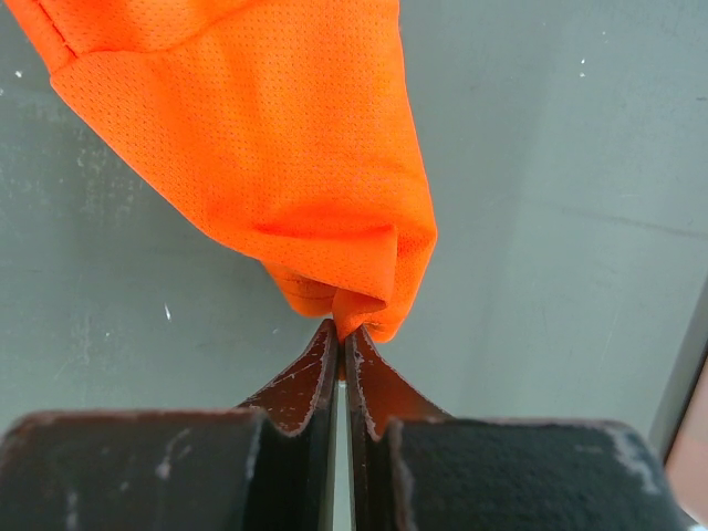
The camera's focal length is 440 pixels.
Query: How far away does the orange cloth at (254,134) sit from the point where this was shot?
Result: 121 mm.
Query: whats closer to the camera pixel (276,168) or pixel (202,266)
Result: Pixel (276,168).
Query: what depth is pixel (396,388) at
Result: 88 mm.
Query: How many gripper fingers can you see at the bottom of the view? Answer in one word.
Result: Two
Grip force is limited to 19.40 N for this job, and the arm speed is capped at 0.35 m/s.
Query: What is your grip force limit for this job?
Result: 19.40 N
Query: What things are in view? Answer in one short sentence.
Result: An orange mesh cloth, two dark gripper fingers and a scuffed grey-green surface are in view.
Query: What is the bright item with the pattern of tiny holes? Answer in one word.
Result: Cloth
